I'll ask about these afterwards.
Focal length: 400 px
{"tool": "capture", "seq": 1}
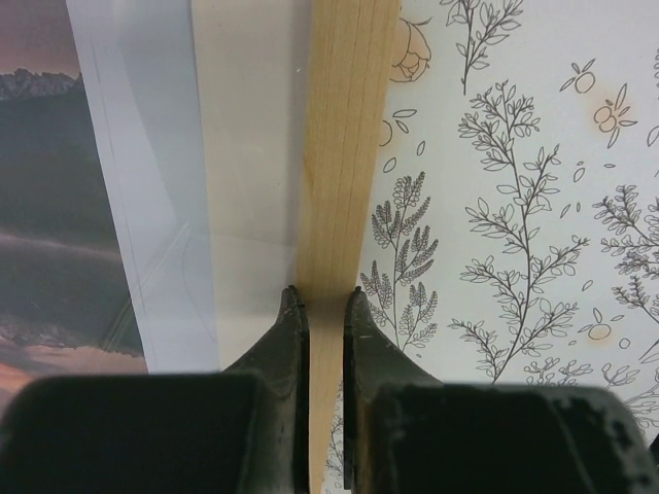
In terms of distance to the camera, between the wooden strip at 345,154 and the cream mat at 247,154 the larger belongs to the cream mat.
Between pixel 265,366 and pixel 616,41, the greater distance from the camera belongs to pixel 616,41.
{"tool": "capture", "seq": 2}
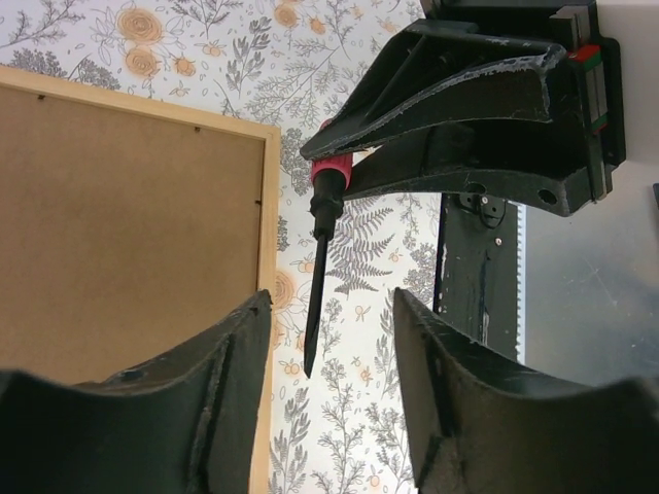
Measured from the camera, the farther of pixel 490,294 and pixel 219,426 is pixel 490,294.
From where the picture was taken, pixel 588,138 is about 0.139 meters away.
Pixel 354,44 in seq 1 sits 0.105 meters from the camera.
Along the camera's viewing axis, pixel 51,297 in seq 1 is 0.192 meters out.
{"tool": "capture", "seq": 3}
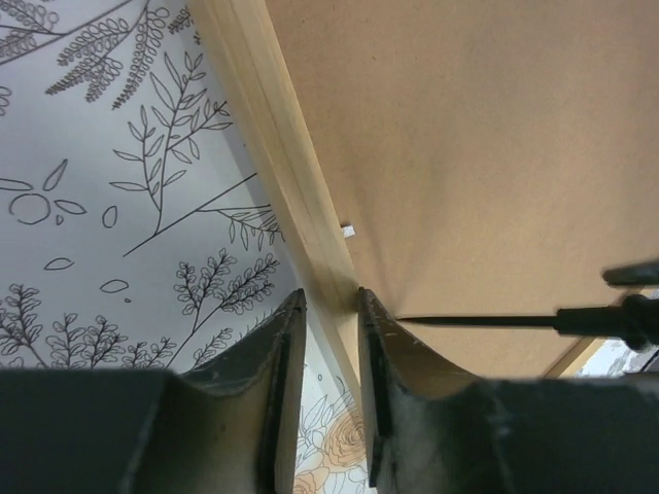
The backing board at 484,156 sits 0.177 meters from the camera.
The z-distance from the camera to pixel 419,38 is 0.141 meters.
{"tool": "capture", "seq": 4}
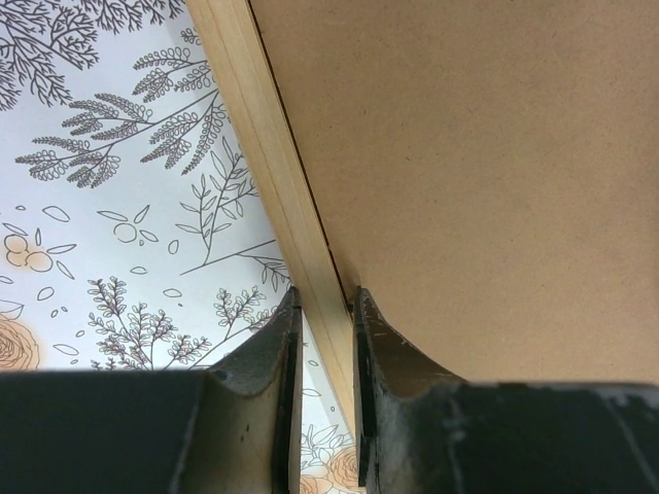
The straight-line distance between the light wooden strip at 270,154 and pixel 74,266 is 0.092 meters.
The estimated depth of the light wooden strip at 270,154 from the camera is 0.125 meters.
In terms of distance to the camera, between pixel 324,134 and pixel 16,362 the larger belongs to pixel 16,362.
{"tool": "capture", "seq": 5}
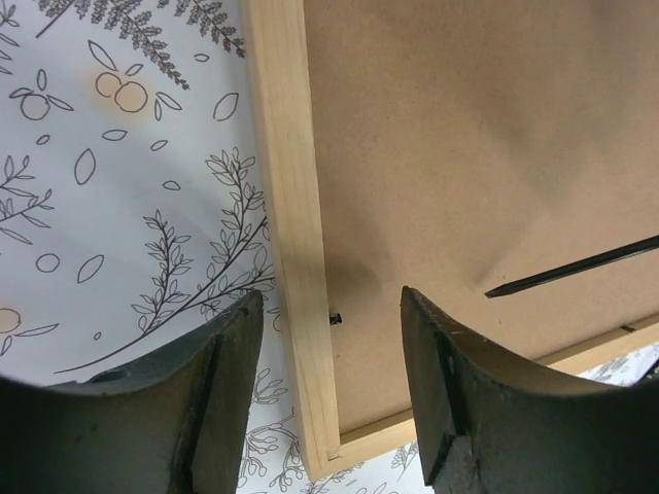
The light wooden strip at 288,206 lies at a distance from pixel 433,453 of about 0.082 meters.
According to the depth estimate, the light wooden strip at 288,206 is 0.130 meters from the camera.
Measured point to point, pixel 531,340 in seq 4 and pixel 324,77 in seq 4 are 0.133 meters apart.
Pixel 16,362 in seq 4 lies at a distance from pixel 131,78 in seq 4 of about 0.134 meters.
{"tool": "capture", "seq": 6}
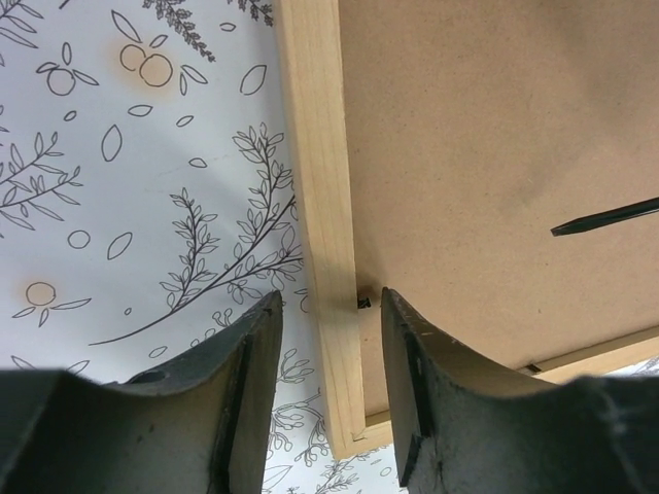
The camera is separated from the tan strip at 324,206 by 0.128 meters.
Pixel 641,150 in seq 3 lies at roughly 0.256 meters from the camera.
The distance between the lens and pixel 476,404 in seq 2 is 0.060 meters.
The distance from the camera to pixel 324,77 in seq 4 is 0.122 meters.
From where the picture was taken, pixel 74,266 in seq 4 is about 0.153 meters away.
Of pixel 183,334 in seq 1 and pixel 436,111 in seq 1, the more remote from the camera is pixel 183,334 in seq 1.
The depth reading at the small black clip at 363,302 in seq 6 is 0.152 meters.
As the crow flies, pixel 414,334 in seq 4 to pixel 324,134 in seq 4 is 0.088 meters.
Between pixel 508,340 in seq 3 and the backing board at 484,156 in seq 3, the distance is 0.117 meters.
